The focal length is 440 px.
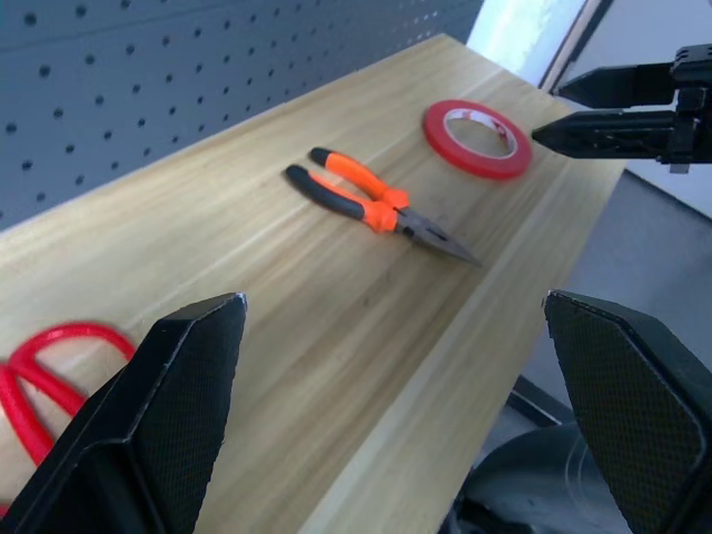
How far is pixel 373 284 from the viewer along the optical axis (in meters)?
0.30

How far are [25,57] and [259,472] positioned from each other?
0.24 m

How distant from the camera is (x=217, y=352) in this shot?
86 mm

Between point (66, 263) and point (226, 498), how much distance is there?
166 mm

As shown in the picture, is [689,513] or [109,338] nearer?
[689,513]

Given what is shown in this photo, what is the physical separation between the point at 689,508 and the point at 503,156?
0.42 meters

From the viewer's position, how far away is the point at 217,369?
0.09 meters

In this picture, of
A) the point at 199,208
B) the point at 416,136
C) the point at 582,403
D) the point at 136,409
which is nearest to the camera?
the point at 136,409

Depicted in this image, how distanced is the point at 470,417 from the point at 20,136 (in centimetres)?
29.8

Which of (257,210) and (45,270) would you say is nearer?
(45,270)

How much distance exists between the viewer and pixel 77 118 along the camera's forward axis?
254 mm

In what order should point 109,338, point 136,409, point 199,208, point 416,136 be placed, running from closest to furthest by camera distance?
1. point 136,409
2. point 109,338
3. point 199,208
4. point 416,136

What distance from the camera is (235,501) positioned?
0.21 meters

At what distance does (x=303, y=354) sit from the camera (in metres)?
0.26

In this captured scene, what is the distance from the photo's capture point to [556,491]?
36.5 centimetres

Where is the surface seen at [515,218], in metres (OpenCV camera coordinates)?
(0.143, -0.045, 0.390)

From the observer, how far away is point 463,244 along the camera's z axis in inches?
13.78

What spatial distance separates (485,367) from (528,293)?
8.4cm

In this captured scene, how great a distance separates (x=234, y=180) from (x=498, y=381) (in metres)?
0.24

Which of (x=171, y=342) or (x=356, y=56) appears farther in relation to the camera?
(x=356, y=56)

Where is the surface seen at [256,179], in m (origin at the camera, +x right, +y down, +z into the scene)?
(-0.076, -0.069, 0.339)

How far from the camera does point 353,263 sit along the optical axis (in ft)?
1.02

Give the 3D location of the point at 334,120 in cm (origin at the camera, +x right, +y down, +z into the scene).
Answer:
(-1.9, -13.9, 41.2)
